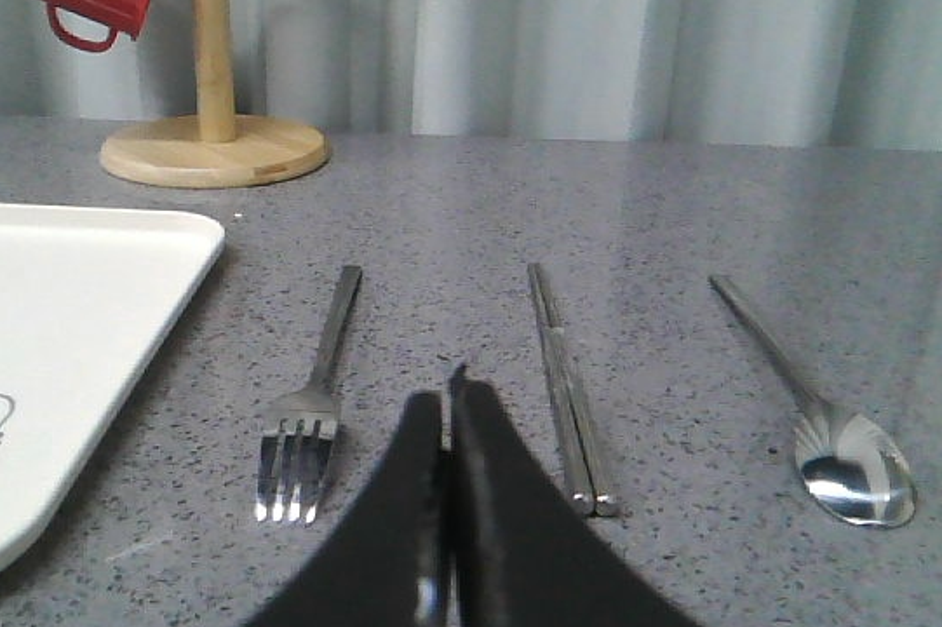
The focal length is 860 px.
1. Tell me which is farther from the gripper's fingertips, the white plate near (30, 314) or the spoon near (854, 471).
white plate
2. In the picture, does the path from the fork near (300, 418) to the white plate near (30, 314) go down or up?
up
3. Which horizontal direction in the frame leads the white plate near (30, 314) to the fork near (300, 418)?
right
